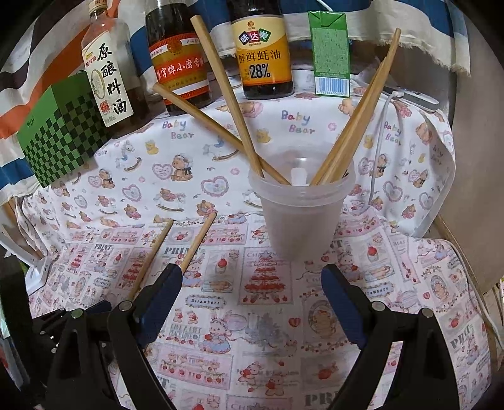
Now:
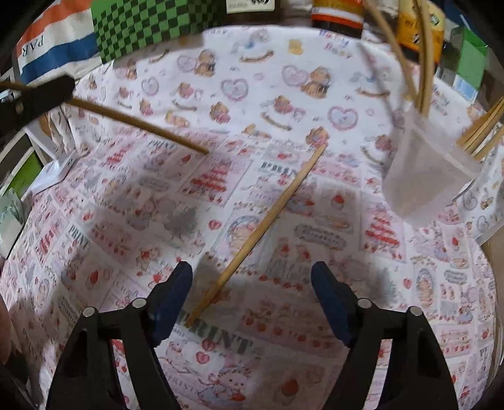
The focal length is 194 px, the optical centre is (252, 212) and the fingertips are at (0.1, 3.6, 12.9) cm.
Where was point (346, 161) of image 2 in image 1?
[234, 220]
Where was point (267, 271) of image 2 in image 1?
[170, 333]
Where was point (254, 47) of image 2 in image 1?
[128, 158]
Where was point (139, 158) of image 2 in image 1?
[91, 262]
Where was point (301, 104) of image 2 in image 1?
[178, 190]
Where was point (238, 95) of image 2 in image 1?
[136, 197]
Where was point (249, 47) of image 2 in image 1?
[125, 159]
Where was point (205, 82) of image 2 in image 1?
[112, 192]
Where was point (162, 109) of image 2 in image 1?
[95, 217]
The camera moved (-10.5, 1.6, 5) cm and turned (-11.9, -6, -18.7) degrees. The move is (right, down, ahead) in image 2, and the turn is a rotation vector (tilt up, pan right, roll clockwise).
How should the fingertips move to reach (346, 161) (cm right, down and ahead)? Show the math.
In image 1: (234, 220)
Lens distortion: too large to triangulate
Depth by eye ≈ 21.2 cm
Right of the camera ≈ 11.5 cm
Down from the camera ≈ -6.3 cm
From the fingertips = (right, down, depth) - fingertips = (11.5, -6.3, 21.2) - (0.1, 3.6, 12.9) = (11.4, -9.9, 8.3) cm
Between the fingers? no
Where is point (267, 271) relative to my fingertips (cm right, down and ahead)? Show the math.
In image 1: (170, 333)
Lens distortion: too large to triangulate
Depth by eye ≈ 13.2 cm
Right of the camera ≈ 1.1 cm
Down from the camera ≈ 4.2 cm
From the fingertips = (right, down, depth) - fingertips = (1.1, 4.2, 13.2) - (0.1, 3.6, 12.9) = (1.0, 0.6, 0.3) cm
Between the fingers? yes
